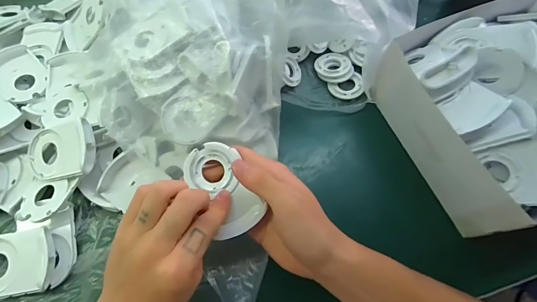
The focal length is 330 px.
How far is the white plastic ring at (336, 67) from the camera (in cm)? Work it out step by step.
Edge pixels: (314, 67), (353, 68)
True size ≈ 5.0 cm
Apparent size = sqrt((353 - 314)^2 + (68 - 67)^2) = 39 px
Distance from the camera = focal length * true size / apparent size = 330 * 5.0 / 39 = 42.3 cm
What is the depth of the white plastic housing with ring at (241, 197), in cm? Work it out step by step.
Edge pixels: (203, 144), (248, 230)
True size ≈ 8.7 cm
Apparent size = sqrt((248 - 203)^2 + (230 - 144)^2) = 97 px
Distance from the camera = focal length * true size / apparent size = 330 * 8.7 / 97 = 29.6 cm
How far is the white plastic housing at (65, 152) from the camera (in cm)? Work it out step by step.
Edge pixels: (27, 149), (95, 149)
True size ≈ 7.2 cm
Apparent size = 95 - 27 = 68 px
Distance from the camera = focal length * true size / apparent size = 330 * 7.2 / 68 = 34.9 cm
